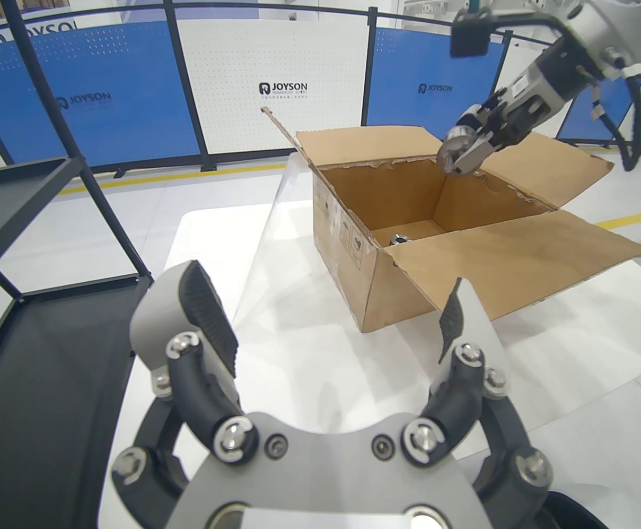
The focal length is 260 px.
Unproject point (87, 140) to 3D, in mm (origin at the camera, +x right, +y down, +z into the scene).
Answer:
(-1880, -1001, 1993)

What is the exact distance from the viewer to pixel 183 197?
1.998m

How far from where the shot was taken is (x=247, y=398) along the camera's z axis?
0.305 metres

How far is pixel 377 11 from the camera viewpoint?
192.5 cm

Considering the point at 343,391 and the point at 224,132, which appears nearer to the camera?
the point at 343,391

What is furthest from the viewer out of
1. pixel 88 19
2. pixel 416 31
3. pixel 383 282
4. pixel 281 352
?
pixel 416 31

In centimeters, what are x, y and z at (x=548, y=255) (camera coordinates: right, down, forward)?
(24.0, -1.0, 24.9)

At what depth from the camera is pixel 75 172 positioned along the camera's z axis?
502 millimetres

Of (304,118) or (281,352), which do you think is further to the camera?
(304,118)

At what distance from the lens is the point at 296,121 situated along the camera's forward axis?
2315mm

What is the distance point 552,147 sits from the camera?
0.403 metres

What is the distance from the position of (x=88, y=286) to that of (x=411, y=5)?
3.539 m

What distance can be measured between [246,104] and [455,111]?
2.116 meters

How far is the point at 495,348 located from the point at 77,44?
276.0 cm

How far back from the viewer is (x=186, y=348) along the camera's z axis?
7.8 cm

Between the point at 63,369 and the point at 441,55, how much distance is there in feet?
10.523

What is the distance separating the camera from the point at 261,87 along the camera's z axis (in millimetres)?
2078

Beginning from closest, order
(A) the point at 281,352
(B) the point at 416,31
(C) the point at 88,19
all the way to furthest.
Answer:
(A) the point at 281,352, (C) the point at 88,19, (B) the point at 416,31

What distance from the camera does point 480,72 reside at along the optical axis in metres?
2.384

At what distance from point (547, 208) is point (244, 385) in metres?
0.499

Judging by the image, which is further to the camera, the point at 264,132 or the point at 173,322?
the point at 264,132

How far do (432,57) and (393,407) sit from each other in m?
2.964

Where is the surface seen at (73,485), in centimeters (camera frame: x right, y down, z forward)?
(-40.6, 36.1, 37.3)
